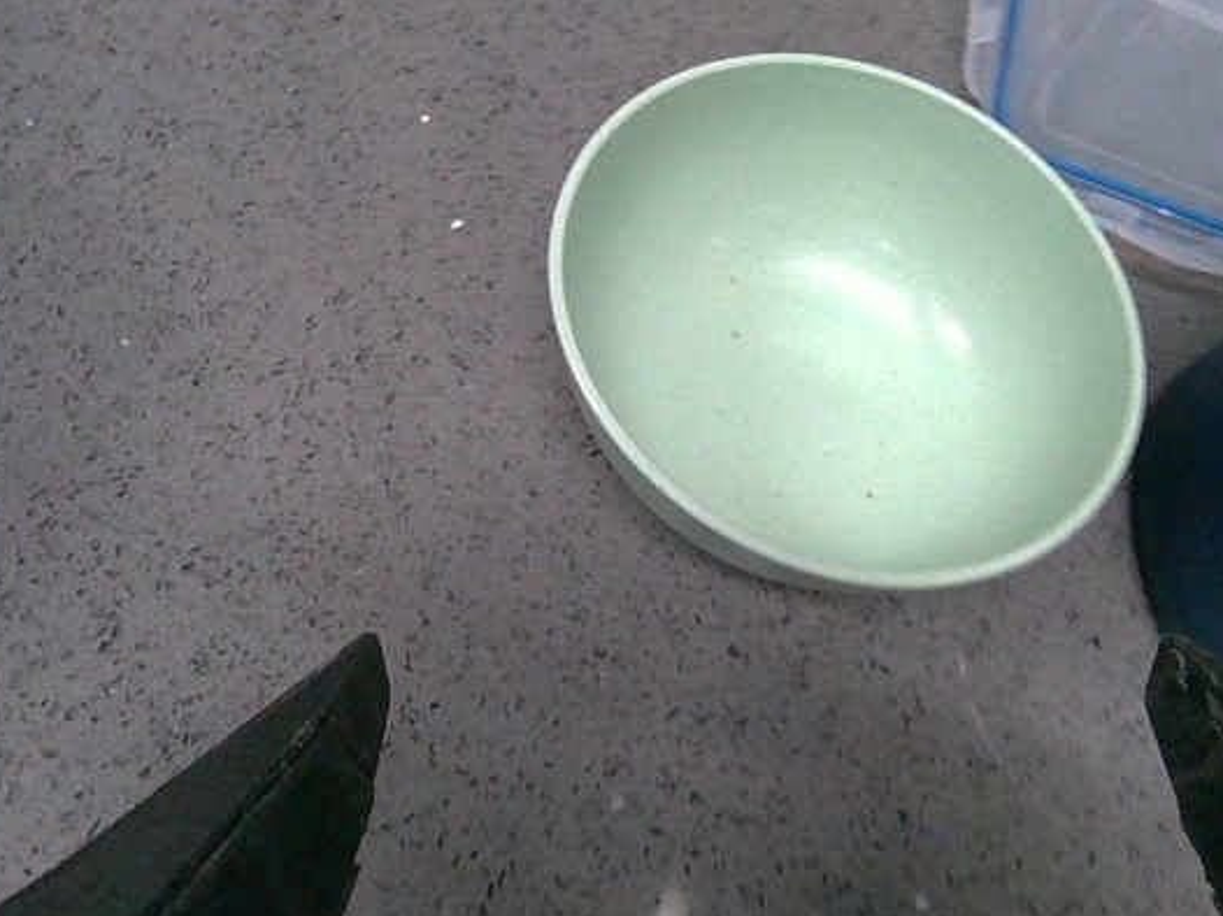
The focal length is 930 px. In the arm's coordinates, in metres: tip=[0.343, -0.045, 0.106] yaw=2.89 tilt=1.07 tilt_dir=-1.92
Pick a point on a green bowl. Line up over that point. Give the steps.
Green bowl: at (849, 328)
Going straight down, the gripper lands at: (605, 827)
Offset right in the picture ≈ 0.060 m
Offset up in the picture ≈ 0.132 m
Picture right, in the arm's axes = (cos(yaw), sin(yaw)) = (cos(2.89), sin(2.89)) = (-0.969, 0.249)
Picture up, in the arm's axes = (-sin(yaw), cos(yaw)) = (-0.249, -0.969)
Move = offset right · picture right + offset up · picture up = 0.060 · (-0.969, 0.249) + 0.132 · (-0.249, -0.969) = (-0.091, -0.113) m
Goal = tip + move = (0.343, -0.045) + (-0.091, -0.113) = (0.252, -0.158) m
Distance to move = √((-0.091)² + (-0.113)²) = 0.145 m
Lined up already (within 0.02 m)? 0.145 ≥ 0.02, so no
